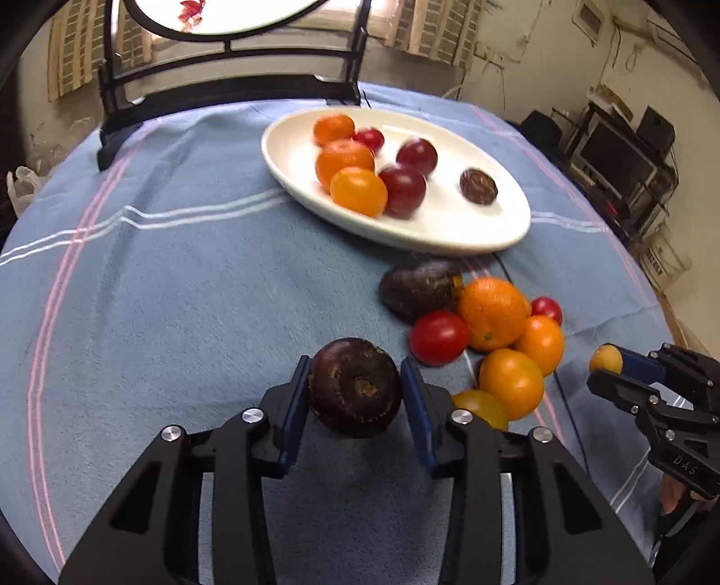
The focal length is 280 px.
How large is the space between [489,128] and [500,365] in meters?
0.576

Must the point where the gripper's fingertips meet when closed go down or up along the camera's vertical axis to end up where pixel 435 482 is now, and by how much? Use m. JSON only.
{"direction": "down", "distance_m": 0.055}

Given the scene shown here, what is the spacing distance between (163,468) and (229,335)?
0.288 ft

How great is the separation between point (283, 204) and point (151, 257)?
104mm

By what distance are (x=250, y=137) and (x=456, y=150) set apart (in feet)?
0.809

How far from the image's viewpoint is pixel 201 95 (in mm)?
249

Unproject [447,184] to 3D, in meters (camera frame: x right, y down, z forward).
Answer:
(0.094, -0.115, 0.257)

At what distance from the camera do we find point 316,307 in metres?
0.152

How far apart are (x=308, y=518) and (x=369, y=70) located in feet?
3.925

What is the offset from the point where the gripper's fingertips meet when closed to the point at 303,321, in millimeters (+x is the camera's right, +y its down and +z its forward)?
(-28, -21, 15)

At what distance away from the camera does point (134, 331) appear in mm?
118

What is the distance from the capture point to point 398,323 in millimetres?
155

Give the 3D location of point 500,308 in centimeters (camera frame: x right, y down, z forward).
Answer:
(7.7, 0.6, 13.3)

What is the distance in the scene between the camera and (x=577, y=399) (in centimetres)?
14.5

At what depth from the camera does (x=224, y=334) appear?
0.433ft

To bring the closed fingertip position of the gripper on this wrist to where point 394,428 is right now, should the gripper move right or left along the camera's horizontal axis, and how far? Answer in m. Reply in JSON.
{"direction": "right", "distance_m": 0.019}

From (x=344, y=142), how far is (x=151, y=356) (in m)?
0.193

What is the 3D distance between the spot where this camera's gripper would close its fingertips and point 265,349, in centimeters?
4.6

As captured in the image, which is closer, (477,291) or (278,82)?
(477,291)

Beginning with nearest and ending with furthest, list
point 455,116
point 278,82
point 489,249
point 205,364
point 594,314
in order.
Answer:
point 205,364, point 489,249, point 594,314, point 278,82, point 455,116

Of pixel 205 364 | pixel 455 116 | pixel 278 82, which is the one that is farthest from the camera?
pixel 455 116

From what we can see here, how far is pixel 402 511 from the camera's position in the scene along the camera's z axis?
0.321 feet

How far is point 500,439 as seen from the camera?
7.1 centimetres

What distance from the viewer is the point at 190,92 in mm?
238

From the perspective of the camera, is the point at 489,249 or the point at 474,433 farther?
the point at 489,249

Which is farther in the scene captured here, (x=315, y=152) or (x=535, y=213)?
(x=535, y=213)

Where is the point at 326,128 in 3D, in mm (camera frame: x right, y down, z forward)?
(-29, -165, 235)
